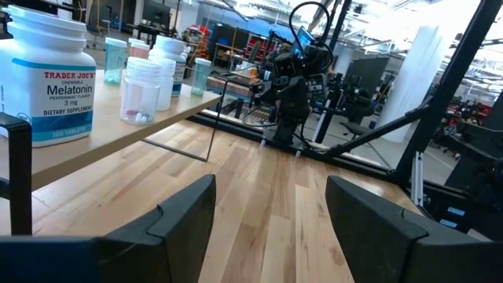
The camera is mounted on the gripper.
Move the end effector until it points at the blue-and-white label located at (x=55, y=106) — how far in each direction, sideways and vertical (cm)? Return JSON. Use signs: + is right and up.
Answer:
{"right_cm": -14.0, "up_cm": 2.2}
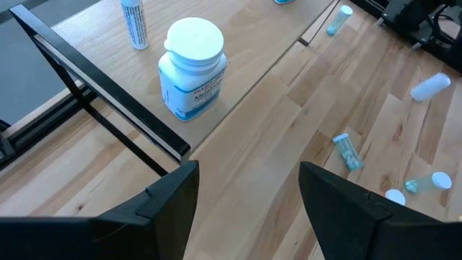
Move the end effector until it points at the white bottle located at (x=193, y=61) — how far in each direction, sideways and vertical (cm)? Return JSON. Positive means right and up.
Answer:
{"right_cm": -3.7, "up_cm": 4.6}
